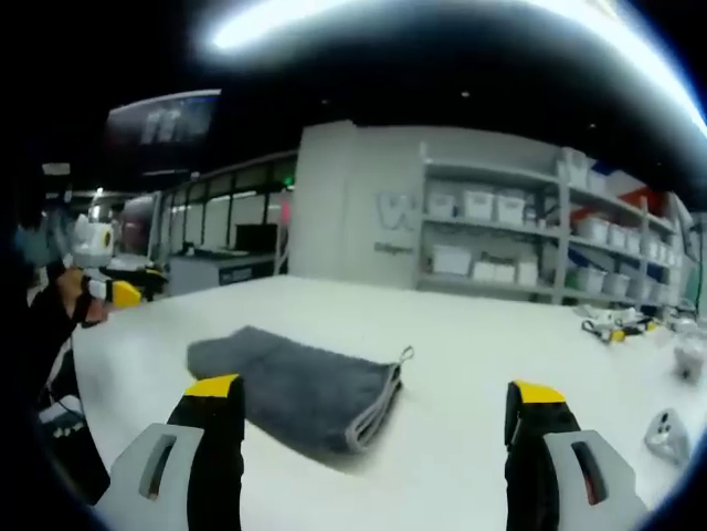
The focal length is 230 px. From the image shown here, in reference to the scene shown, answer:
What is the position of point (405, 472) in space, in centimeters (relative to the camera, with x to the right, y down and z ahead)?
(3.7, 19.4, 16.8)

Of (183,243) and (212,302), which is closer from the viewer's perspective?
(212,302)

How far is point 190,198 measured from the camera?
160.57 inches

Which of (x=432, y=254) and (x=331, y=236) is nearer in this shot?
(x=432, y=254)

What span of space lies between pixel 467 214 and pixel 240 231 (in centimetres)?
343.0

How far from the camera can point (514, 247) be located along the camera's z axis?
2.34 m

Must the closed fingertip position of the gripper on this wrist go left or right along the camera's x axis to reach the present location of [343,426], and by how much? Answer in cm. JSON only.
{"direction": "left", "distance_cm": 3.7}

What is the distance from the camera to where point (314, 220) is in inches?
115.22

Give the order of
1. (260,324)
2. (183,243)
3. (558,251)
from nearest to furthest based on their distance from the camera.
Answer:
(260,324), (558,251), (183,243)

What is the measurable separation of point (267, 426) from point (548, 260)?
2905 mm

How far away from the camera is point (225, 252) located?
261.5 cm

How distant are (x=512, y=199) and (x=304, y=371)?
2.28m

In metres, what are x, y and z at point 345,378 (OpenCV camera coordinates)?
(-0.032, 0.143, 0.303)

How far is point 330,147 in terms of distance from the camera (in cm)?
279.7

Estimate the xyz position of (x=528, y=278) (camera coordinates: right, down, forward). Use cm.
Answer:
(169.4, 2.6, 205.8)

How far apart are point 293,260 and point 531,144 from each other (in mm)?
3578

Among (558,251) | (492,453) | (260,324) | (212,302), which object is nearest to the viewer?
(492,453)

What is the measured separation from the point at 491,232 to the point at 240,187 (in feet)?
13.86

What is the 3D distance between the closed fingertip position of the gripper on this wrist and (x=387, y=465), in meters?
0.15

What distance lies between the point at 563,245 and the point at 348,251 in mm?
2568

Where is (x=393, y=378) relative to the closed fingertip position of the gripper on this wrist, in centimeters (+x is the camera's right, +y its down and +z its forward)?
(2.5, 9.1, 18.2)

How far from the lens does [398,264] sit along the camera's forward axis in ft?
9.00

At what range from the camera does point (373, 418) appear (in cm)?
23.2

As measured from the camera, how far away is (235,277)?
2298 mm

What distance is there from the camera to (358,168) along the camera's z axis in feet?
8.96

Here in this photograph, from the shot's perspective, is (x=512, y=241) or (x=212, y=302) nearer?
(x=212, y=302)

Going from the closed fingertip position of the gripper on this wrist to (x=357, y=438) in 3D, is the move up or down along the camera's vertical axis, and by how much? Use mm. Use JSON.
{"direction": "down", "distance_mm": 109}
